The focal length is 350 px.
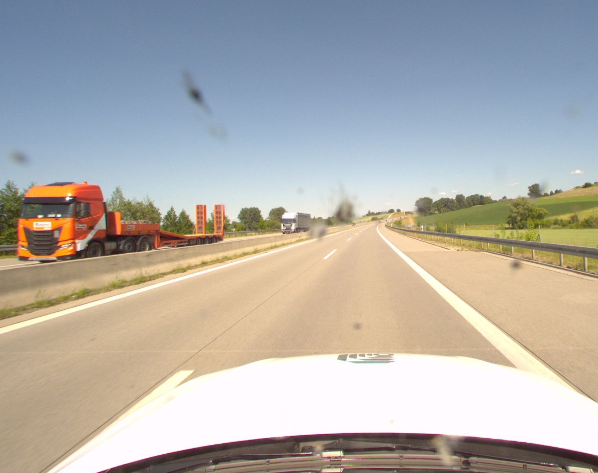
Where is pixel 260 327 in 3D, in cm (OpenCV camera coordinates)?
(-52, 134, 545)

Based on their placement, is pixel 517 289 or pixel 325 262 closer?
pixel 517 289

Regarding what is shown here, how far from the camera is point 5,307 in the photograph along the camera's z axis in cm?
746

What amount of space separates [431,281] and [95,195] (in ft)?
56.5

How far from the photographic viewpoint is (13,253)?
27.3 metres

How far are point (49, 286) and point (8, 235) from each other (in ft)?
73.3

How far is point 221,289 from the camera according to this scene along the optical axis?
9109mm

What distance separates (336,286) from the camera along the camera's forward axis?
8.75 m

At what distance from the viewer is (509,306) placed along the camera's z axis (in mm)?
5717

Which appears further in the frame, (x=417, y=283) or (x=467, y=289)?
(x=417, y=283)

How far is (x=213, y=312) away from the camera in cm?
671

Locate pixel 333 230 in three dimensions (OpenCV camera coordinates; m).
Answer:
(6.97, -1.17, 65.21)

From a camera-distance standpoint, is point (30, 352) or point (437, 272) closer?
point (30, 352)

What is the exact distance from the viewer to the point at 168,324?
5.95 m

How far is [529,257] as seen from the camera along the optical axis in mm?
12635

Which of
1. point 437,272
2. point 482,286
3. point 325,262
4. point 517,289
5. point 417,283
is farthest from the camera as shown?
point 325,262

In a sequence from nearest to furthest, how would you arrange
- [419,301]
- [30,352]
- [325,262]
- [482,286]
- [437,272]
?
[30,352] < [419,301] < [482,286] < [437,272] < [325,262]

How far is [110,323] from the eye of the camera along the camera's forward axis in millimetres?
6312

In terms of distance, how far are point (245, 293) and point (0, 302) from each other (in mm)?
4248

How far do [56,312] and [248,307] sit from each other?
11.6 ft

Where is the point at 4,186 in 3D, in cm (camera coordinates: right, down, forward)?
(-2017, -354, 2843)

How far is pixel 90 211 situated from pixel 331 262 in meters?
14.5

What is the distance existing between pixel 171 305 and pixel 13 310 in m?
2.62
